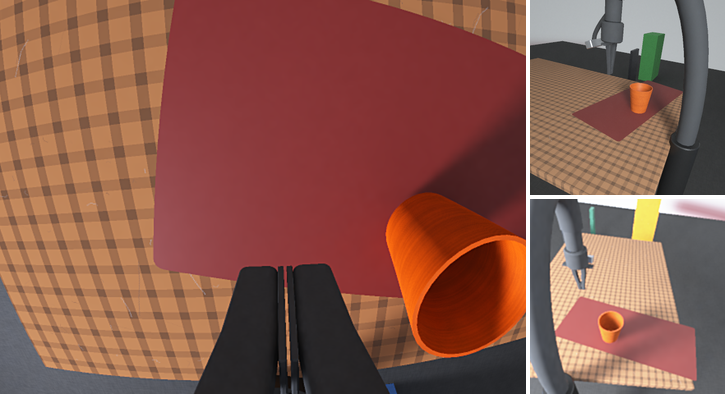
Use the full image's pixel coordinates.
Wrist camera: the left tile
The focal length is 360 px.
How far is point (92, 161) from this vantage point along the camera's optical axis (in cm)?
25.5

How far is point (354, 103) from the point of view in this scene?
0.778ft

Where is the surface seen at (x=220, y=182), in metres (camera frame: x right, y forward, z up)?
(-0.031, 0.260, 0.010)

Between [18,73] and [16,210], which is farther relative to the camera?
[16,210]

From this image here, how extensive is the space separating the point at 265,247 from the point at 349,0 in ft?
0.63

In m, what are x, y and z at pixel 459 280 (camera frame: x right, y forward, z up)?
(0.151, 0.243, -0.064)

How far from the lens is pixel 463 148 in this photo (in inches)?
9.71

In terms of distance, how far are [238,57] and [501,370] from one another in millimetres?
2068

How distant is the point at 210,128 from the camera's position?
24.5 cm

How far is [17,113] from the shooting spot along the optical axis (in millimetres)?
240

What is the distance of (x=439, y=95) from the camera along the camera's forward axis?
0.763 feet

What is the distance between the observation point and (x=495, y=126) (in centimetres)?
23.9

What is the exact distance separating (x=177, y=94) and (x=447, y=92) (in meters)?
0.19

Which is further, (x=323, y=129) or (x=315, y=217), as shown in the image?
(x=315, y=217)

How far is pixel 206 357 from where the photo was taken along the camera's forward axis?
0.33 metres

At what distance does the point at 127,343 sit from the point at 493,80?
0.40m
